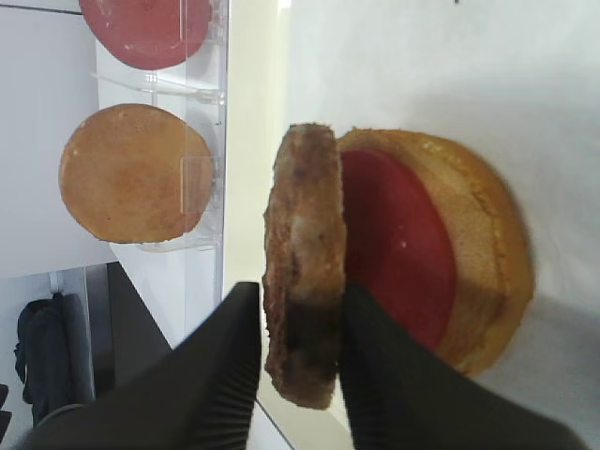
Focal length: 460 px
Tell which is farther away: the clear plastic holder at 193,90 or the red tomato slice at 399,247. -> The clear plastic holder
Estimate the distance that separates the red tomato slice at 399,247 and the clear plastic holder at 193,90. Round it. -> About 0.25 m
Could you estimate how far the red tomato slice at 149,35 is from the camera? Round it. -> About 0.29 m
